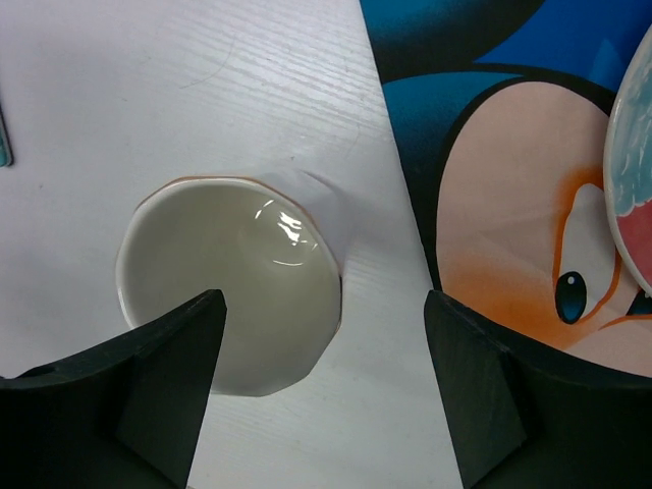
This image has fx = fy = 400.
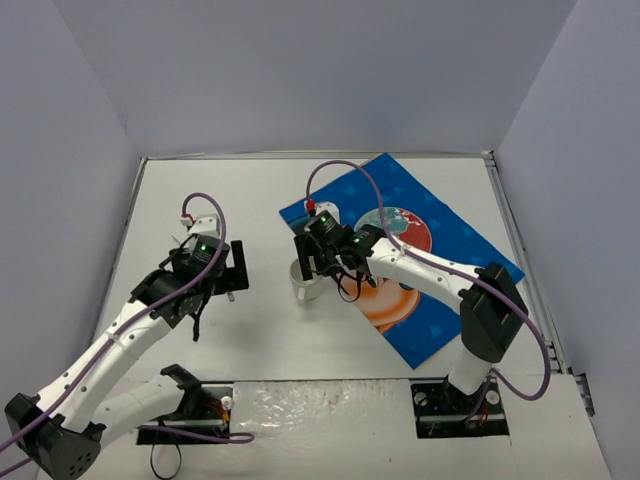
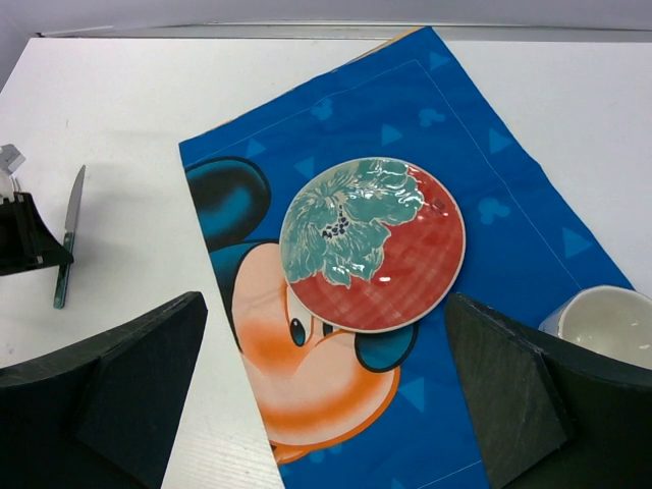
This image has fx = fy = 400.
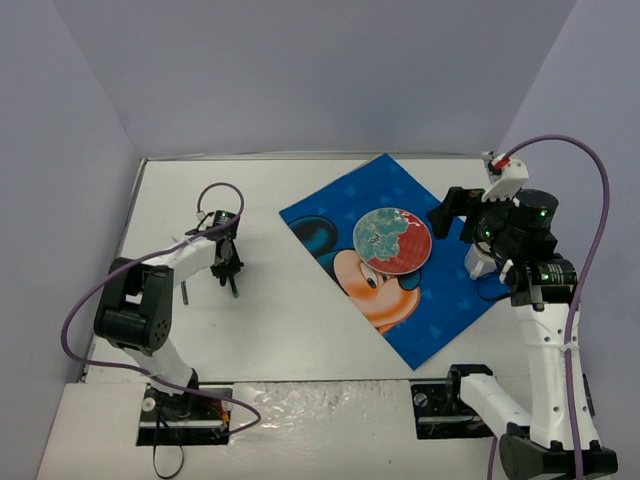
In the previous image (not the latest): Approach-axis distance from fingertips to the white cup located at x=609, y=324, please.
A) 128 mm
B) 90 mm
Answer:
B
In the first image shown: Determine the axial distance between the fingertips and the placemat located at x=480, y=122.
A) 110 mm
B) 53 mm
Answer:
A
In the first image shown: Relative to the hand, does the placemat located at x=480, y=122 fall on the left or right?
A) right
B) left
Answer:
A
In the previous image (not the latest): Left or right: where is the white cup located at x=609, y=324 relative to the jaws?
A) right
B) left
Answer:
A
